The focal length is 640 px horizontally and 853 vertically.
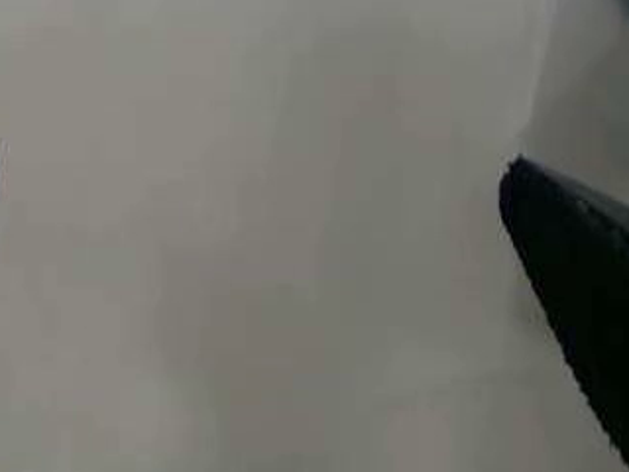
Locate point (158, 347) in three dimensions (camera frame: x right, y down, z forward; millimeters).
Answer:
(-128, 69, 519)

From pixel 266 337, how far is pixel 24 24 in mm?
260

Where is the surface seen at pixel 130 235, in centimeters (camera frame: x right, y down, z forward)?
(-14.2, 0.0, 48.1)

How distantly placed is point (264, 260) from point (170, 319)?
0.086 metres

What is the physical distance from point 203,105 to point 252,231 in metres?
0.084

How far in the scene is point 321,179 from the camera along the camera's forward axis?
0.480 metres

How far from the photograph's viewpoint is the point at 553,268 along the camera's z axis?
0.393ft

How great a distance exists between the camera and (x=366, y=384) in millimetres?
547

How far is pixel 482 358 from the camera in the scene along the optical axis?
547 millimetres

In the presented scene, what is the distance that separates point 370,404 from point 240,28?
260 millimetres

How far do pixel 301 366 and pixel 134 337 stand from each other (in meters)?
0.138

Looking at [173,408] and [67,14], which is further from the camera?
[173,408]

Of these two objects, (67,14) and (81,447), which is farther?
(81,447)

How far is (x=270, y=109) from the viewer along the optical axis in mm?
457

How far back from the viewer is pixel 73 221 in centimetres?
47.2

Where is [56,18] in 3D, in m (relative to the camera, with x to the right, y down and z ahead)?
(-0.179, -0.113, 0.417)

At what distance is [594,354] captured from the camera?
112 millimetres

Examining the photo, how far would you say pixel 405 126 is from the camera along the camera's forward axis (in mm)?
472

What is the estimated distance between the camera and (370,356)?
1.765ft

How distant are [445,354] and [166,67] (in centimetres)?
28.0
